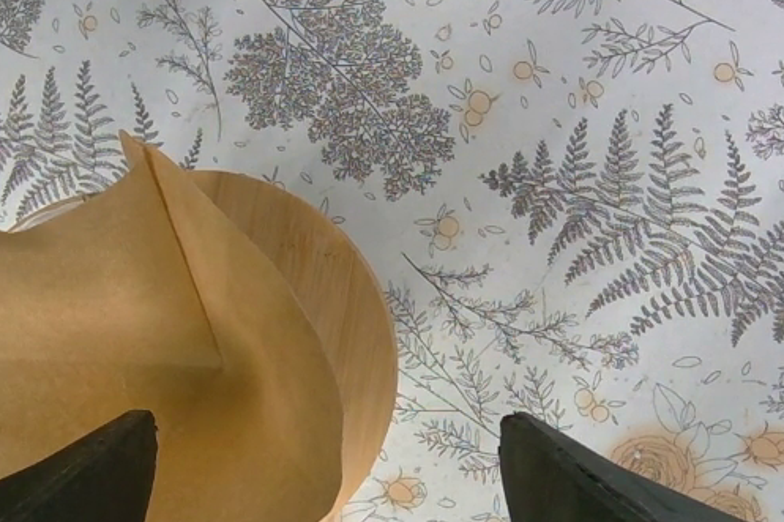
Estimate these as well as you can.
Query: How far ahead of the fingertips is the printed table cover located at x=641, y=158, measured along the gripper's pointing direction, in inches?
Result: roughly 7.2 inches
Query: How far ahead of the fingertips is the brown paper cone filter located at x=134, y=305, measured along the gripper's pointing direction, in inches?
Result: roughly 0.9 inches
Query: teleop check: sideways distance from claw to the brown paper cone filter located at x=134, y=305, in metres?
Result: 0.043 metres left
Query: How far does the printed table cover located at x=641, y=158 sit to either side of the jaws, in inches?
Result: 5.7 inches right
